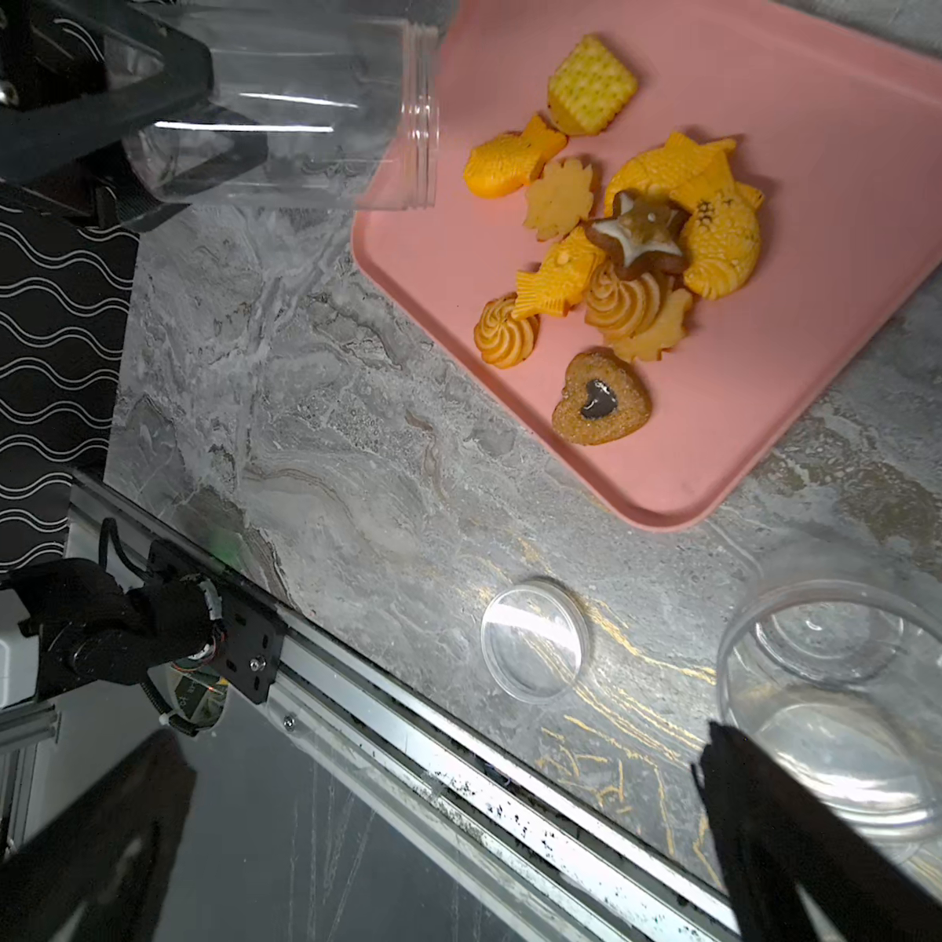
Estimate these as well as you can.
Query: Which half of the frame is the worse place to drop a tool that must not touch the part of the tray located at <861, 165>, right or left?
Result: right
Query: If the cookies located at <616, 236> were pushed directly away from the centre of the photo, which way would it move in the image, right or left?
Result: right
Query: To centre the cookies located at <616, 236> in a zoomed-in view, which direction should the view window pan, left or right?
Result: right
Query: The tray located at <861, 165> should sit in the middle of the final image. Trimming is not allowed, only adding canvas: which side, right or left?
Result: right
